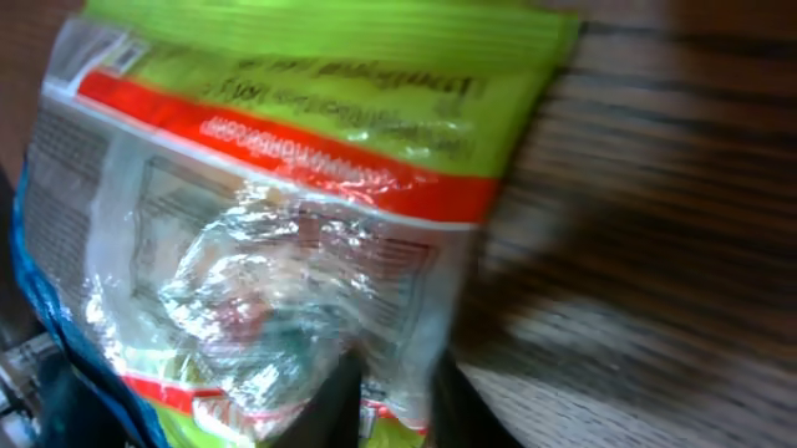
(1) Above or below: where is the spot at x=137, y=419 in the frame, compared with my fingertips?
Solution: below
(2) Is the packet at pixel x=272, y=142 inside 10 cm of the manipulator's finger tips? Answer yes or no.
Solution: yes
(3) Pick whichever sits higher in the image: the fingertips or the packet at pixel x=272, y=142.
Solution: the packet at pixel x=272, y=142
